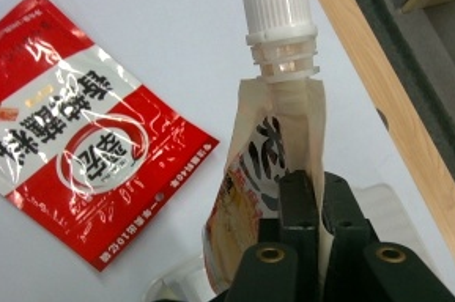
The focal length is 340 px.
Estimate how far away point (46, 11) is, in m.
0.319
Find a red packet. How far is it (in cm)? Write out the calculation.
Location: (63, 132)
Endpoints: (4, 196), (116, 62)
Size in pixels = √((116 - 4)² + (196 - 62)²) = 175 px
Physical size ≈ 15.6 cm
Depth = focal length · physical size / size in pixels = 340 · 15.6 / 175 = 30.3 cm
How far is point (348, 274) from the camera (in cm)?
7.9
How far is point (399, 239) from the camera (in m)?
0.328
